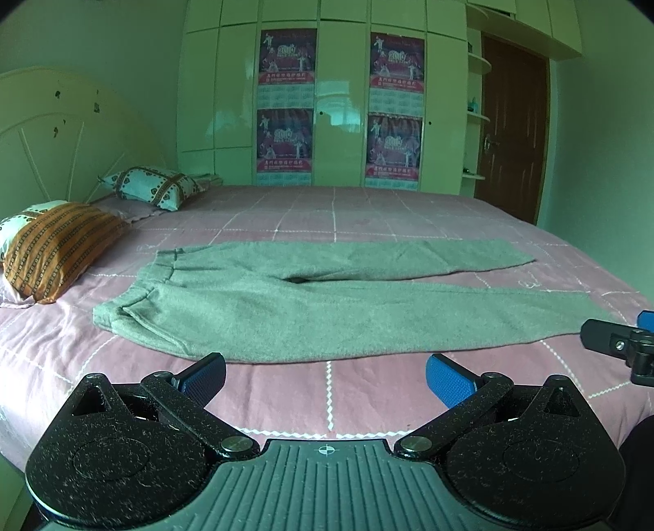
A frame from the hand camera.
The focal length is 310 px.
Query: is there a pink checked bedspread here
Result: yes
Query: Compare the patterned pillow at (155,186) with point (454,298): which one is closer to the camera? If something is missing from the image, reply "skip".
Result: point (454,298)
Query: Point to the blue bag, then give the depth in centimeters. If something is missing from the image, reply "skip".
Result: skip
